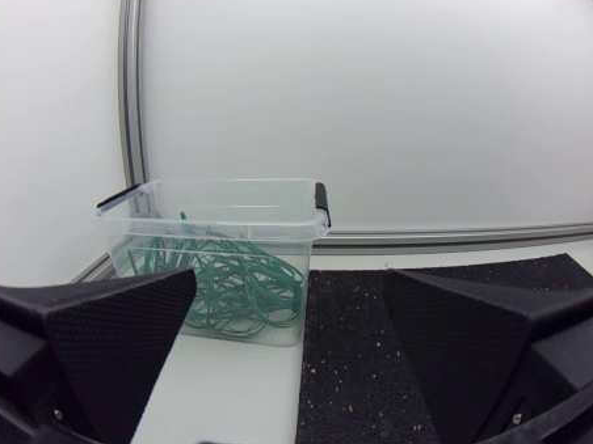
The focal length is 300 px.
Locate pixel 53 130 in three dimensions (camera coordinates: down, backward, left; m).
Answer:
(-0.135, -0.334, 0.382)

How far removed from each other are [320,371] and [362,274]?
0.22 m

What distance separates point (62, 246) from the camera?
1.228ft

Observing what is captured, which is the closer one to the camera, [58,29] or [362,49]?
[58,29]

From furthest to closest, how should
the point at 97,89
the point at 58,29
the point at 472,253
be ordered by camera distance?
the point at 472,253 → the point at 97,89 → the point at 58,29

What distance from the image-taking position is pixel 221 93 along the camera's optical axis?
0.54 meters

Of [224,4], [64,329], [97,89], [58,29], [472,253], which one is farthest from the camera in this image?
[472,253]

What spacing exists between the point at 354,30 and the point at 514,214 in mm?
561

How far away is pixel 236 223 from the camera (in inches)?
10.82

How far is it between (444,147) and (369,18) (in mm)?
300

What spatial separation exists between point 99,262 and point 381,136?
59.2cm

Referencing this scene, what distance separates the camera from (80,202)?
420 millimetres

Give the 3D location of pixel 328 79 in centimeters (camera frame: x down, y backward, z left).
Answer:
(-27.0, -51.7, -6.3)

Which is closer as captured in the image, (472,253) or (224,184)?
(224,184)

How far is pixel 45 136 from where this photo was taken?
1.046 feet

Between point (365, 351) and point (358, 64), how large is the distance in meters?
0.49

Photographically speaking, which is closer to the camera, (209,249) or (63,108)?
(209,249)

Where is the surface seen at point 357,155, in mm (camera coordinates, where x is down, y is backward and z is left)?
(-131, -567, -121)

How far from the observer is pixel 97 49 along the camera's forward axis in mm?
398

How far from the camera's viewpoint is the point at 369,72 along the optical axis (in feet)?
1.66

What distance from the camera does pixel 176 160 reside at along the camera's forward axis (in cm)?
59.4

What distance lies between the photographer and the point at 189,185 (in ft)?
1.46

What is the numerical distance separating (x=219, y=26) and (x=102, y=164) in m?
0.36
